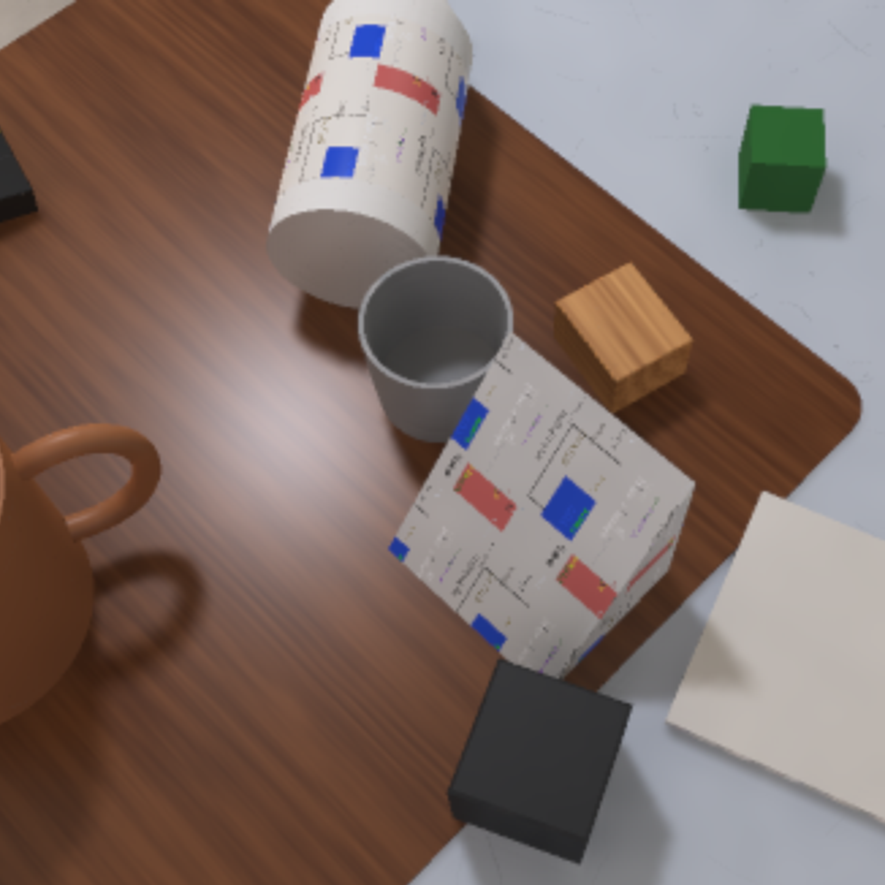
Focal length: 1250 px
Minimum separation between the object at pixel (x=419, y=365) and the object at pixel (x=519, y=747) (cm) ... 10.2
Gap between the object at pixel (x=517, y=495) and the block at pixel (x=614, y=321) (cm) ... 3.5
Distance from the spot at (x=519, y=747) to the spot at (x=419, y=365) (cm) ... 17.5
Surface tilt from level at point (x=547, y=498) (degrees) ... 49
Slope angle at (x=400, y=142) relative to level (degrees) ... 30
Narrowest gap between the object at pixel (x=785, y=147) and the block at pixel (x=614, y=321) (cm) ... 7.1
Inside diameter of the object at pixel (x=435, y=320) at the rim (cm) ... 5.4
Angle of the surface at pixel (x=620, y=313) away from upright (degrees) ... 90
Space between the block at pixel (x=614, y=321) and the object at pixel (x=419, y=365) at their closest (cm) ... 2.3
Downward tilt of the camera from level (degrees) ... 63
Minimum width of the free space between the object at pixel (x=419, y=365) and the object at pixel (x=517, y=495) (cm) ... 0.7
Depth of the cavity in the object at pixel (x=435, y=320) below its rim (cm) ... 4.3
